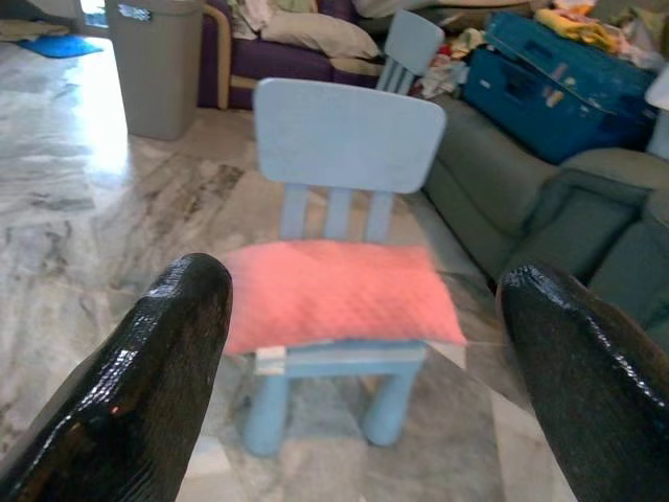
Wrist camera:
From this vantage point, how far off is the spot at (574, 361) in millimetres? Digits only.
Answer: 74
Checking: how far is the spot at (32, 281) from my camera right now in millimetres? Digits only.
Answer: 1094
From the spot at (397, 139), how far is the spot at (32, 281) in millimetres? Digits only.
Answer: 987
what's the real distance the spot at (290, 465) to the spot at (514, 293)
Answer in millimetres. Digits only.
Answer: 892
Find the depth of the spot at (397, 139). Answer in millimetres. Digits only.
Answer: 831
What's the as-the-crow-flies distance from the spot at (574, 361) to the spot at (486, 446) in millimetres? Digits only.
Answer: 1053
